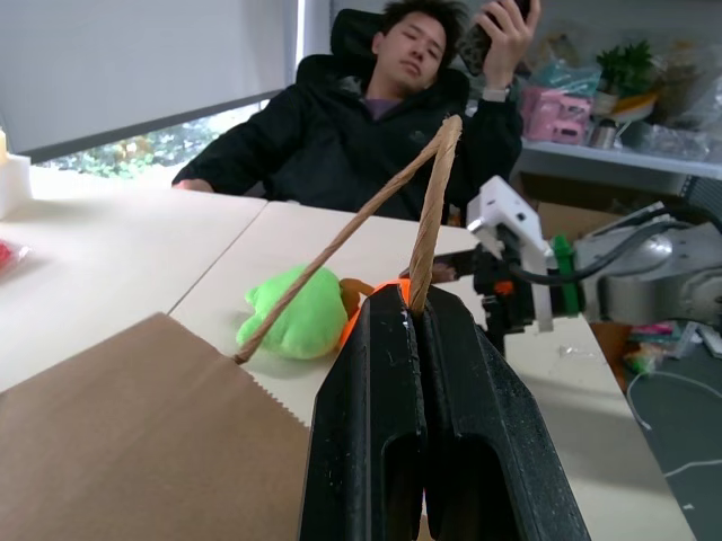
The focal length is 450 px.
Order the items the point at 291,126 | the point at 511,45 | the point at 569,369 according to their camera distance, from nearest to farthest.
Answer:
the point at 569,369, the point at 511,45, the point at 291,126

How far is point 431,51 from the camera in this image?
3.436 ft

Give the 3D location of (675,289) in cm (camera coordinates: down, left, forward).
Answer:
(1.2, -20.3, 28.7)

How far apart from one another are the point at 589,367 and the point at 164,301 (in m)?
0.393

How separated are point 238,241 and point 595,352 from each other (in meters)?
0.403

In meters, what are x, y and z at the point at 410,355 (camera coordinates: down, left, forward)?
(0.013, -0.007, 0.069)

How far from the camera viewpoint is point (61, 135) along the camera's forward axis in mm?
876

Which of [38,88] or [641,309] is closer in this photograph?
[641,309]

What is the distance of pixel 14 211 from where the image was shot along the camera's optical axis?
526mm

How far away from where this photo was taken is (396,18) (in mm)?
1048

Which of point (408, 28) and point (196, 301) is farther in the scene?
point (408, 28)

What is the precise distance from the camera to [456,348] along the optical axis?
0.233 feet

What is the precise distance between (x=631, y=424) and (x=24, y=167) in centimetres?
69.0

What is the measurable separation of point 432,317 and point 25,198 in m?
0.638

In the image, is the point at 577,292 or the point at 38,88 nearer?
the point at 577,292

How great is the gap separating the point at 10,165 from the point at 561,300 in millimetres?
594

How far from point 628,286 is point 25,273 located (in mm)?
523

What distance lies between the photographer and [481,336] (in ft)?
0.247

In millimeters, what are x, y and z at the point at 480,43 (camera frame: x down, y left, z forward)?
(-420, -217, 819)

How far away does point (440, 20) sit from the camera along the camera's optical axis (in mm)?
1052

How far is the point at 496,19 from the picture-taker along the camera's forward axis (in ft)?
2.543

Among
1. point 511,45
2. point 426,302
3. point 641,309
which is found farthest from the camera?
point 511,45

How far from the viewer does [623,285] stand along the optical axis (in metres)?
0.296
